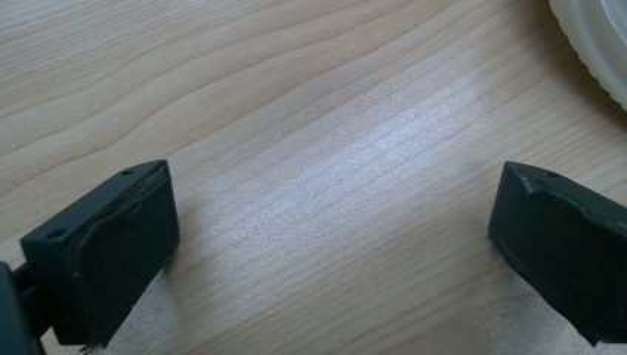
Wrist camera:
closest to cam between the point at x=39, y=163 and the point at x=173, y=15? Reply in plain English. Should be the point at x=39, y=163.
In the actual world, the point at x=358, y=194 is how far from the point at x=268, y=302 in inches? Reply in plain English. That's roughly 1.7 in.
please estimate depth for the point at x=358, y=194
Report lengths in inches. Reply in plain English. Estimated at 4.2 in.
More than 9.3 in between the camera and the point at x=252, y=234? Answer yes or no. No.
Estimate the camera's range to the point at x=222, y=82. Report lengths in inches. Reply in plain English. Close to 4.7 in.
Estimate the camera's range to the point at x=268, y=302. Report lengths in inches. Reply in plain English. Its depth is about 3.7 in.
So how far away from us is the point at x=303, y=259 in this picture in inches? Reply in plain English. I'd estimate 3.9 in.
